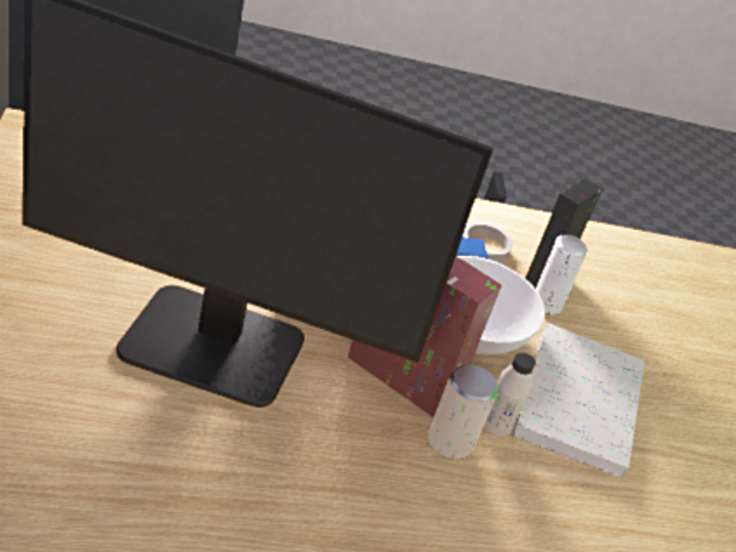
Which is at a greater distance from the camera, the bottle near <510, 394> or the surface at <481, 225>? The surface at <481, 225>.
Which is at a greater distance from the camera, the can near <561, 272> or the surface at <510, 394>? The can near <561, 272>.
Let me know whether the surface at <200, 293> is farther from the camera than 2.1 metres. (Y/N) N.
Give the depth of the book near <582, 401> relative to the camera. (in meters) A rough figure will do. 1.4 metres.
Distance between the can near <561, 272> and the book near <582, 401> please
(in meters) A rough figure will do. 0.2 metres.
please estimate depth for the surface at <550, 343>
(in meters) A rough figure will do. 1.5 metres.
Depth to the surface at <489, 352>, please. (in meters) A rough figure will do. 1.5 metres.
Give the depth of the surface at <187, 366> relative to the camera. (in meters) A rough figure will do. 1.4 metres.
